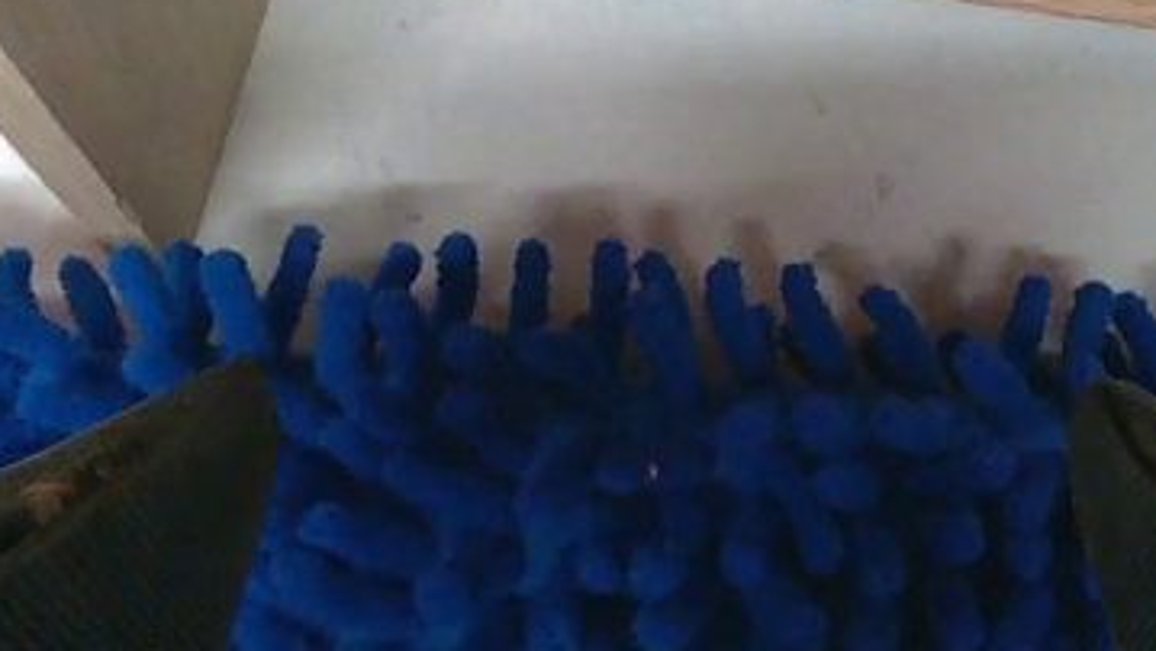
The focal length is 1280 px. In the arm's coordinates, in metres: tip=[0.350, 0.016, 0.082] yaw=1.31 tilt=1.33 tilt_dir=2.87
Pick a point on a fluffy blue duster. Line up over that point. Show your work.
Fluffy blue duster: at (664, 552)
Going straight down, the gripper lands at: (662, 476)
Gap right in the picture ≈ 0.000 m
Gap up in the picture ≈ -0.011 m
Picture right, in the arm's axes = (cos(yaw), sin(yaw)) = (cos(1.31), sin(1.31)) = (0.258, 0.966)
Picture up, in the arm's axes = (-sin(yaw), cos(yaw)) = (-0.966, 0.258)
Move = gap right × picture right + gap up × picture up = 0.000 × (0.258, 0.966) + (-0.011) × (-0.966, 0.258) = (0.011, -0.003) m
Goal = tip + move = (0.350, 0.016) + (0.011, -0.003) = (0.361, 0.013) m
Distance to move = √(0.011² + (-0.003)²) = 0.011 m
Lined up to begin with (within 0.02 m)? 0.011 < 0.02, so yes
